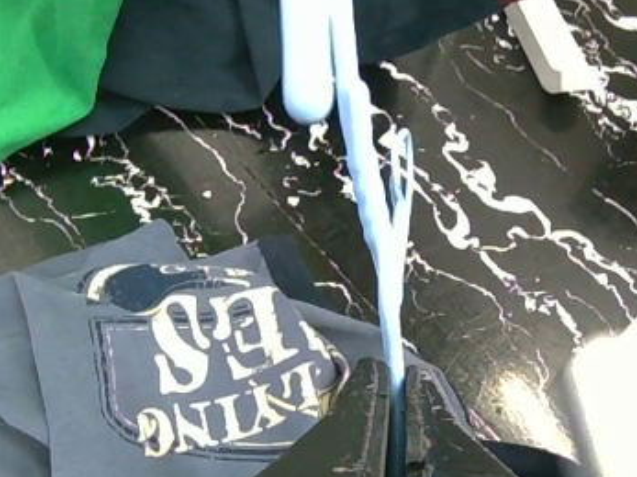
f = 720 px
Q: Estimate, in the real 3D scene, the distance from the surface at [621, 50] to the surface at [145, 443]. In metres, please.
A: 0.451 m
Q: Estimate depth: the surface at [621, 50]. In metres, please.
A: 0.530 m
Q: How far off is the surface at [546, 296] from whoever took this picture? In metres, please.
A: 0.409 m
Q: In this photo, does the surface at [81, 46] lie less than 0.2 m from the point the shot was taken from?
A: no
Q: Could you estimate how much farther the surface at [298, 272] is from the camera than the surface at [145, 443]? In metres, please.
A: 0.093 m
